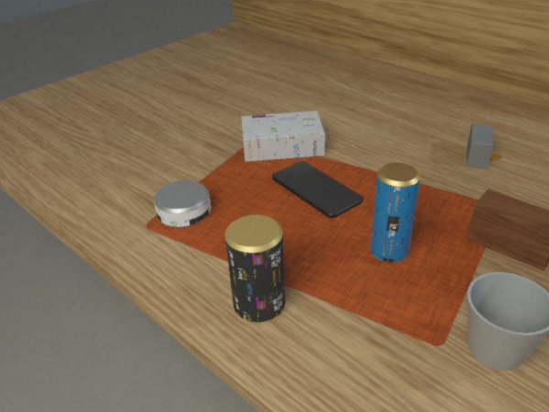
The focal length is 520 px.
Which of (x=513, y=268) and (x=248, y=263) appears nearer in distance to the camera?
(x=248, y=263)

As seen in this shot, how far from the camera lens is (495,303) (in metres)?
0.599

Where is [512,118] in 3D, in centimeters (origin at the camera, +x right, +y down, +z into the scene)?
(47.9, -17.7, 104.0)

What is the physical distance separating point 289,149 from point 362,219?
0.215 metres

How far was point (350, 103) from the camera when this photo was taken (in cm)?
112.1

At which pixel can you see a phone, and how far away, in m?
(317, 188), 0.846 m

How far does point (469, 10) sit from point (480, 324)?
803mm

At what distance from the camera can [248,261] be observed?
0.572 meters

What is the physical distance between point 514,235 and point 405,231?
0.151 meters

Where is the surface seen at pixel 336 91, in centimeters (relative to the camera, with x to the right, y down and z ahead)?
(13.9, -25.9, 117.3)

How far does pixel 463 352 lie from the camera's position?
1.932ft

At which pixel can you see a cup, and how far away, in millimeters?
[510,313], 597 millimeters

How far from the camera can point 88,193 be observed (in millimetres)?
877

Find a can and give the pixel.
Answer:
(256, 268)

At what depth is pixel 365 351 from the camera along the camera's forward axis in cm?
59.5

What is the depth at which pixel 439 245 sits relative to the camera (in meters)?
0.737

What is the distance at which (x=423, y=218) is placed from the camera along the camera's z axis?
0.787 meters

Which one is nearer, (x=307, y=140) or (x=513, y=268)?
(x=513, y=268)

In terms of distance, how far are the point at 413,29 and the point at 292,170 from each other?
0.556 m

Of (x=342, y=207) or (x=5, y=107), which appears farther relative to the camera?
(x=5, y=107)

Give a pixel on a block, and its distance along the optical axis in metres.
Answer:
[516, 228], 0.682 metres
